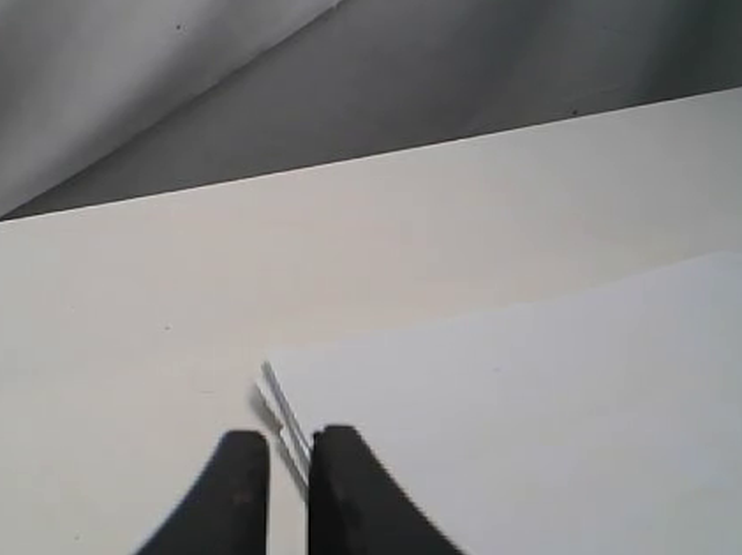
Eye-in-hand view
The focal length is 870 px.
left/right shift for the paper at column 586, row 420 ... right 145mm
forward distance from the gripper tips along the gripper's axis to the paper at column 586, row 420 ... 273mm
